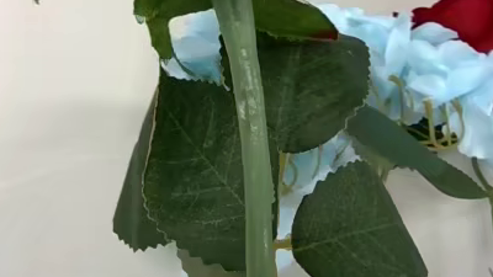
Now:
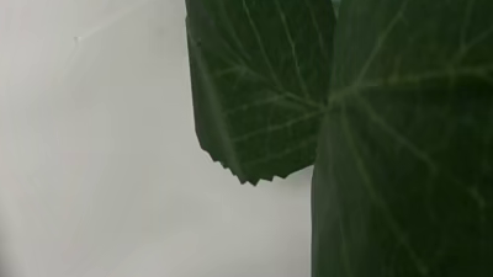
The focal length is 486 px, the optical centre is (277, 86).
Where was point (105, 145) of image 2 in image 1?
out of view
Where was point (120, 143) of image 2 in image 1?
out of view
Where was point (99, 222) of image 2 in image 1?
out of view
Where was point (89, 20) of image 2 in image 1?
out of view
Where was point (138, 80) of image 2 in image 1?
out of view
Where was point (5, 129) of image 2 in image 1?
out of view
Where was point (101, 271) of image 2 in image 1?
out of view
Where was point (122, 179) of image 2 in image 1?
out of view
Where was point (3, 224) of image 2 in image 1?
out of view
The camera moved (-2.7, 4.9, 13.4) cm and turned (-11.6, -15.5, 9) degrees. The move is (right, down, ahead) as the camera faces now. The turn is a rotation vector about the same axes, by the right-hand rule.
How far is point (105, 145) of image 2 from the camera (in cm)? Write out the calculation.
In image 1: out of view, so can't triangulate
Depth ~ 19.2 cm
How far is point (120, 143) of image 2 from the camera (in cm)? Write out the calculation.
In image 1: out of view, so can't triangulate
Depth ~ 19.2 cm
